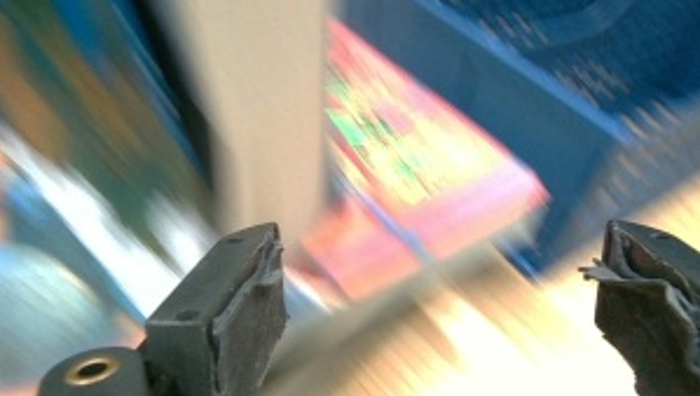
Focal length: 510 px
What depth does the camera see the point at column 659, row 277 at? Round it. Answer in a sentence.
The point at column 659, row 277 is at a depth of 8 centimetres.
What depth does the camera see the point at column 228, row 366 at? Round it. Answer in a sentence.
The point at column 228, row 366 is at a depth of 7 centimetres.
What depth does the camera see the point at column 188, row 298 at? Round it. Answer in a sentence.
The point at column 188, row 298 is at a depth of 7 centimetres.
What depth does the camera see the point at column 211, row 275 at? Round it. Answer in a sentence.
The point at column 211, row 275 is at a depth of 8 centimetres.
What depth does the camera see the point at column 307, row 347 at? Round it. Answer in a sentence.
The point at column 307, row 347 is at a depth of 19 centimetres.
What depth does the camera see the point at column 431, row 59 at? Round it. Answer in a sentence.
The point at column 431, row 59 is at a depth of 27 centimetres.
